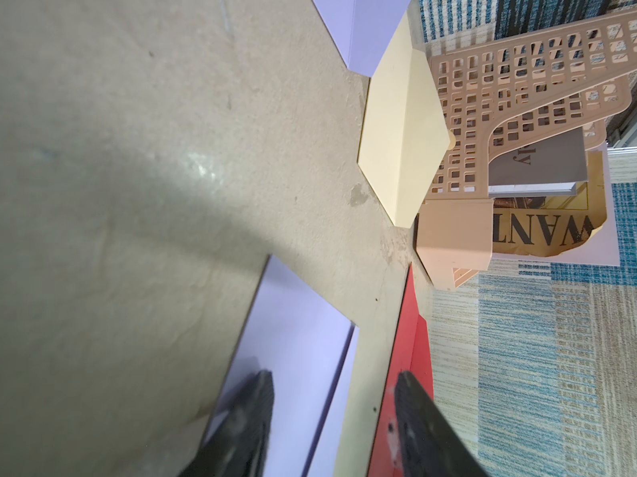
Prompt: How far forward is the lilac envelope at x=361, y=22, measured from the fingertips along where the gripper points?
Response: 13.3 cm

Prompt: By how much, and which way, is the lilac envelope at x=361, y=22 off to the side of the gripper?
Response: 1.5 cm to the right

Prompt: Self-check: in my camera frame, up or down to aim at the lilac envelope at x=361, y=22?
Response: up

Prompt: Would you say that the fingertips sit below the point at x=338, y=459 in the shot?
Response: no

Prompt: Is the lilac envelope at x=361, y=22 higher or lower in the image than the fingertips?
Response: higher

